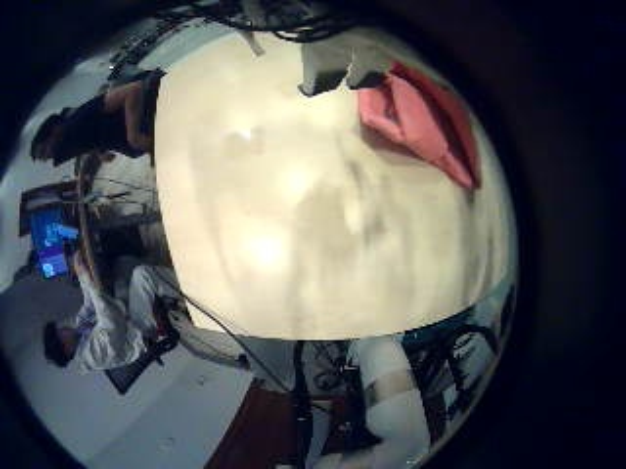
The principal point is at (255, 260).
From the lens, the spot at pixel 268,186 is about 20 cm away.
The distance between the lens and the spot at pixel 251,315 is 27 cm.
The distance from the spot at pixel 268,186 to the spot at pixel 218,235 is 12 cm.
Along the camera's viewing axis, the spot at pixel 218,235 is 25 cm out.
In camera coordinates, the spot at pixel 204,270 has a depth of 28 cm.
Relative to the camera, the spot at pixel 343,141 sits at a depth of 14 cm.
